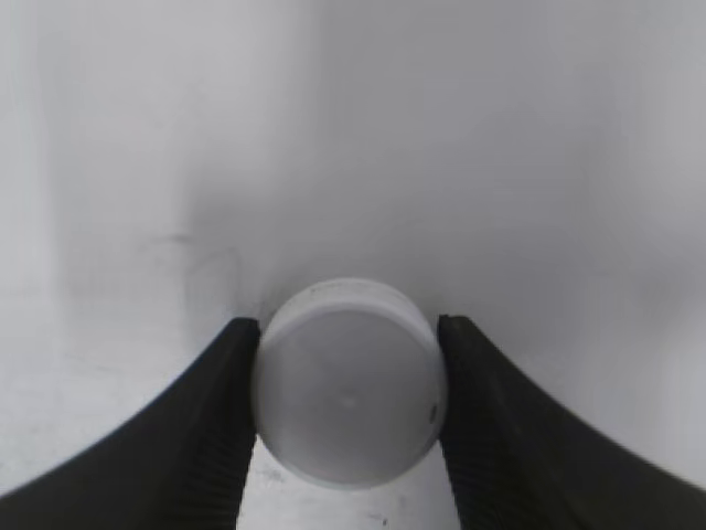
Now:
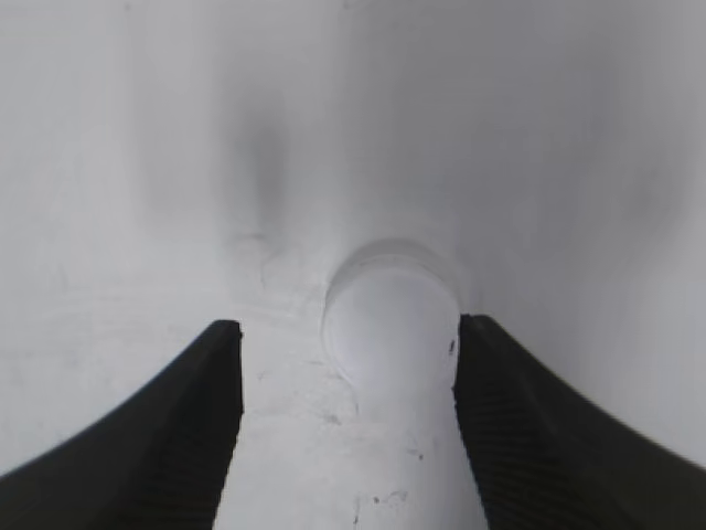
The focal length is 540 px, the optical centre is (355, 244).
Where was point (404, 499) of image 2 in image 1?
out of view
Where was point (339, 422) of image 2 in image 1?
[285, 480]
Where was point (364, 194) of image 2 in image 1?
[320, 204]
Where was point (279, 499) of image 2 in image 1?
out of view
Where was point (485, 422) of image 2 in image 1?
on the gripper
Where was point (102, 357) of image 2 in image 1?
out of view
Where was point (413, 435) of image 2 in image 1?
[374, 496]
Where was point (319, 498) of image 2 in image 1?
out of view
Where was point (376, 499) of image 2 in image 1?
out of view
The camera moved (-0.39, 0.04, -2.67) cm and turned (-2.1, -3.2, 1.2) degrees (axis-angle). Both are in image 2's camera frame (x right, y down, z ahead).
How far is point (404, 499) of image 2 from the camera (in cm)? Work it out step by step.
Match in image 1: out of view, so can't triangulate
Estimated depth ≈ 18.0 cm
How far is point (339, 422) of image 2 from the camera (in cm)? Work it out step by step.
Match in image 1: (285, 480)
Lens distortion: small
With the camera's turn undone = (285, 480) rotated by (2.1, 3.2, -1.2) degrees = (321, 457)
Shift in y = 457 - 422 = 35 px
Pixels from centre = 457 - 244 = 213 px
Depth = (focal length × move down - pixels from centre × move ahead) / shift = (540 × 0.04 - 213 × (-2.67)) / 35 = (21.6 - (-568.71)) / 35 = 590.31 / 35 = 16.9 cm
